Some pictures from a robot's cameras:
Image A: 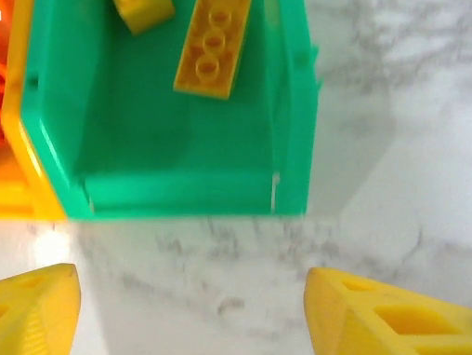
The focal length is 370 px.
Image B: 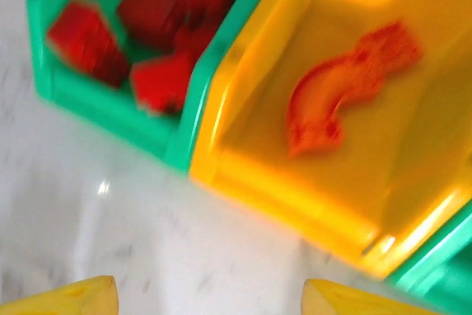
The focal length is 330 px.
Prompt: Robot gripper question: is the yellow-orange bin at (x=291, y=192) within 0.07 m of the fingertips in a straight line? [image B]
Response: no

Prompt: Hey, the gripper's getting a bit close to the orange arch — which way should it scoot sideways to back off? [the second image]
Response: left

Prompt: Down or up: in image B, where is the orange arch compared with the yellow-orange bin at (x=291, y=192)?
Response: up

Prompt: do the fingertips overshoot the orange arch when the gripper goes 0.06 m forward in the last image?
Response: no

